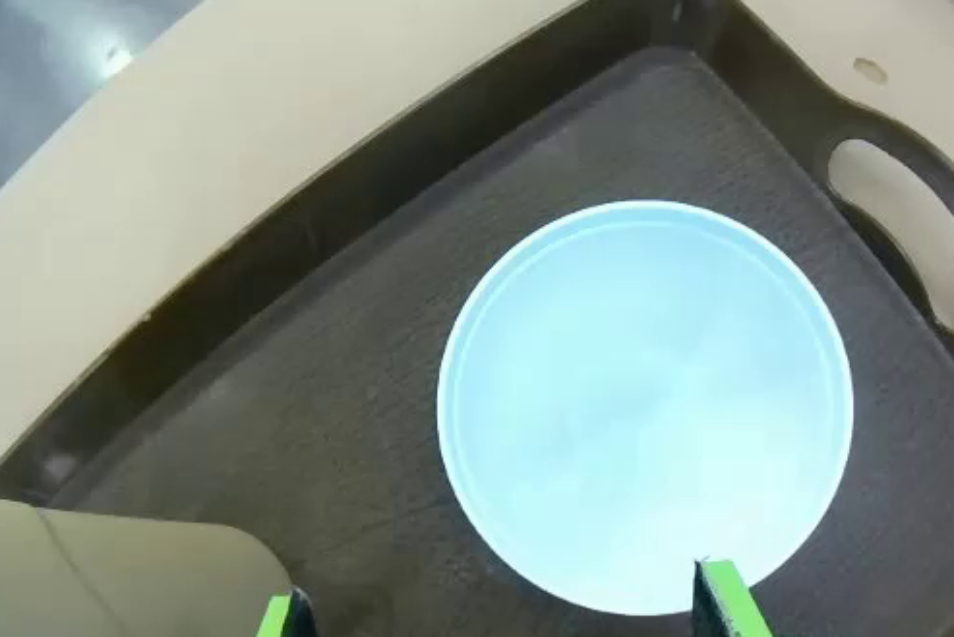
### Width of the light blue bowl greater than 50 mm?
Yes

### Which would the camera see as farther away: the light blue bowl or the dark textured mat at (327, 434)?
The dark textured mat, I'd say.

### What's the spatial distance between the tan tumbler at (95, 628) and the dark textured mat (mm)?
Best guess: 130 mm.

